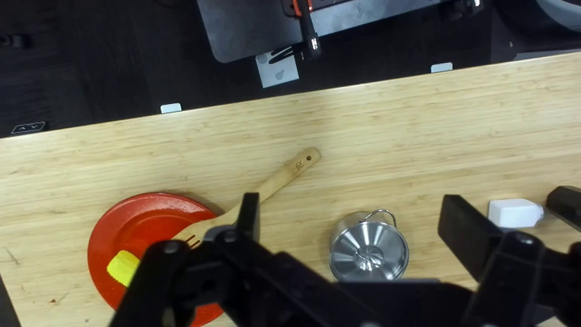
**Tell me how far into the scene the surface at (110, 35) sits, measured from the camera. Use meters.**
1.292 meters

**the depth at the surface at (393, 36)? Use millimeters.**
1275 millimeters

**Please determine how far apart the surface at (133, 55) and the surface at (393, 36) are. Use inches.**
39.9 inches

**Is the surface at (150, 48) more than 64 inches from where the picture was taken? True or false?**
False

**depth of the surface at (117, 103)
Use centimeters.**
134.7 centimeters

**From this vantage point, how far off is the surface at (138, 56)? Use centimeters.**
130.9 centimeters

